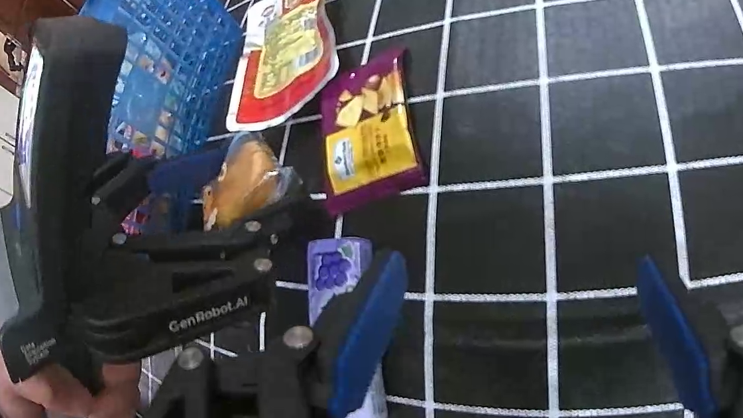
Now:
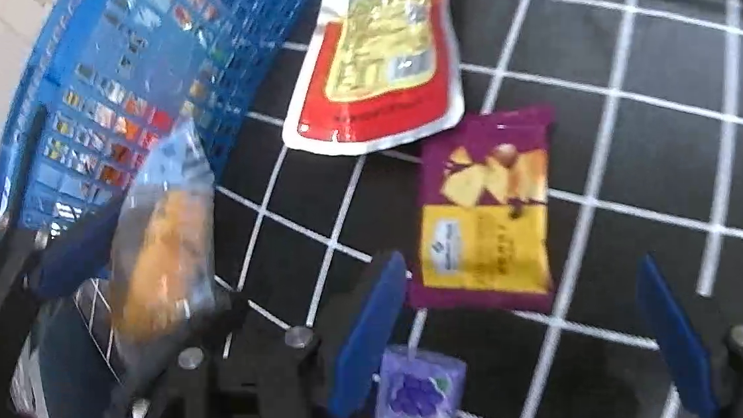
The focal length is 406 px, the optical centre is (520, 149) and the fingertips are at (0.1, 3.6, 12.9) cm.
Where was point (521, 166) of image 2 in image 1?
[384, 85]
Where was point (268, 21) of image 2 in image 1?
[207, 76]
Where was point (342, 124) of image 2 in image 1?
[268, 109]
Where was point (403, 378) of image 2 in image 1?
[321, 257]
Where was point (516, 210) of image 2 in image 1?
[385, 114]
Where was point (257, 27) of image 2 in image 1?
[199, 83]
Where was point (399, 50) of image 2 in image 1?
[300, 51]
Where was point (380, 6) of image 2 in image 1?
[284, 29]
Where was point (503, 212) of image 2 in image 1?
[377, 119]
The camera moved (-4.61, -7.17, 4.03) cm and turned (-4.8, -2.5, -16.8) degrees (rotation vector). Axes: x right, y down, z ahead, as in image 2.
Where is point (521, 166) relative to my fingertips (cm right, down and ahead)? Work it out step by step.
Match in image 1: (384, 85)
Lens distortion: small
With the camera's turn undone = (384, 85) rotated by (4.8, 2.5, 16.8) degrees = (430, 16)
Parallax in y = 16 - 166 = -150 px
Pixels from centre = 16 - 149 = -133 px
Depth = (focal length * move down - pixels from centre * move ahead) / parallax = (406 * (-7.17) - (-133) * 4.03) / (-150) = (-2911.02 - (-535.99)) / (-150) = -2375.03 / (-150) = 15.8 cm
Right of the camera = (x - centre x) * depth / focal length = (521 - 520) * 15.8 / 406 = 0.0 cm
Down from the camera = (y - centre y) * depth / focal length = (166 - 149) * 15.8 / 406 = 0.7 cm
Offset = (right, down, depth) - fingertips = (0.0, 0.7, 15.8) - (0.1, 3.6, 12.9) = (-0.1, -2.9, 2.9) cm
Would closing now pinch that exact spot? no
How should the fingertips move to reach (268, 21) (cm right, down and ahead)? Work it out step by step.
Match in image 1: (207, 76)
Lens distortion: too large to triangulate
Depth ≈ 19.7 cm
Right of the camera ≈ -14.8 cm
Down from the camera ≈ -7.5 cm
Offset = (right, down, depth) - fingertips = (-14.8, -7.5, 19.7) - (0.1, 3.6, 12.9) = (-14.9, -11.1, 6.8) cm
Would closing now pinch that exact spot? no
